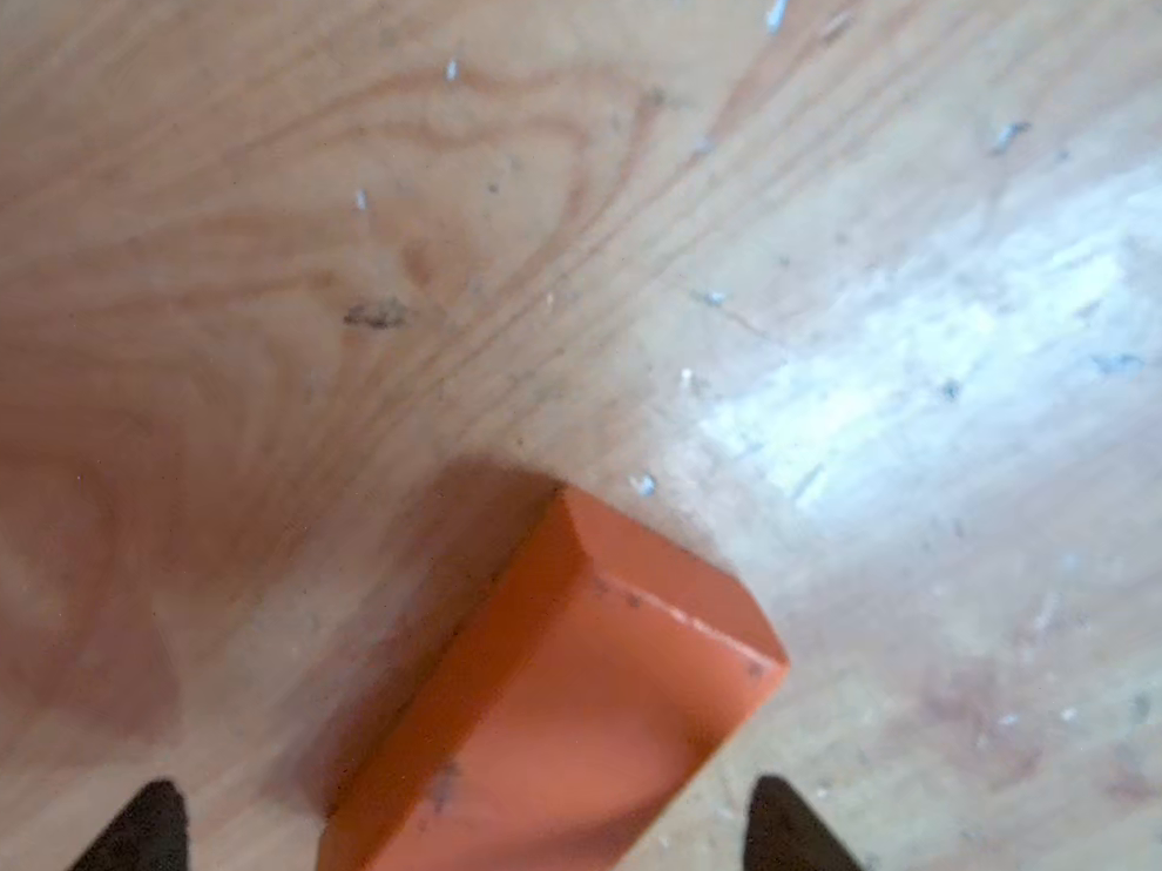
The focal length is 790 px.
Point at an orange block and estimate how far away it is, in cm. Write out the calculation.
Pixel: (612, 662)
Opposite edges: (425, 684), (638, 838)
Apparent span = sqrt((638 - 425)^2 + (838 - 684)^2) = 263 px
Physical span: about 3.1 cm
Depth = focal length * physical span / apparent span = 790 * 3.1 / 263 = 9.3 cm
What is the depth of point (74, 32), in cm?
7.4
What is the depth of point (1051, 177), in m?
0.084
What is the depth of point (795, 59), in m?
0.079
